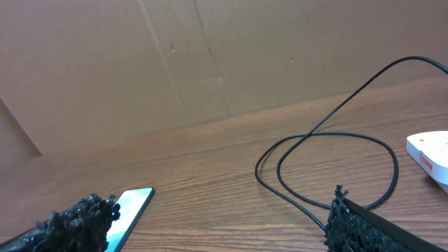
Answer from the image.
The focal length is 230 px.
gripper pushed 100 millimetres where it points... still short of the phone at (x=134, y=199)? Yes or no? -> Yes.
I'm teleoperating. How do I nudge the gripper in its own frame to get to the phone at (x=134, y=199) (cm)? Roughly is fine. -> Left: 17 centimetres, down: 24 centimetres and forward: 26 centimetres.
